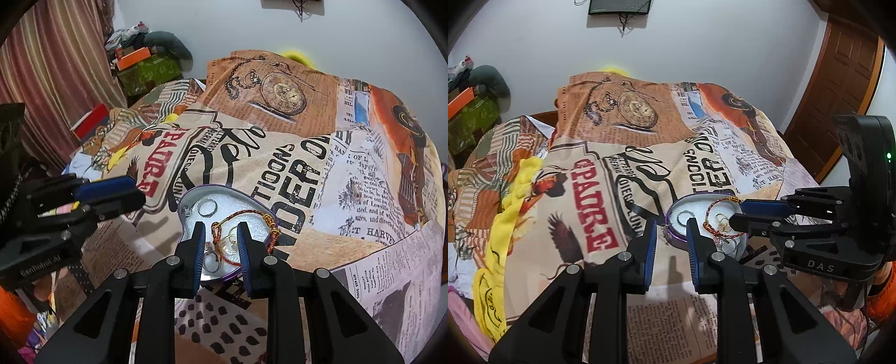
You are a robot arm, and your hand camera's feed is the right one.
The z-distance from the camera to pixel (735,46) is 1053 millimeters.
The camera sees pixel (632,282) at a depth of 66 millimeters.
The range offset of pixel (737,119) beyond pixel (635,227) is 372 millimeters.
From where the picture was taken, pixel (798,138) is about 1656 millimeters away.
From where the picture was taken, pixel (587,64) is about 915 millimeters away.
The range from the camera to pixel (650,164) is 288 millimeters.
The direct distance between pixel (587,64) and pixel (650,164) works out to 1175 millimeters.
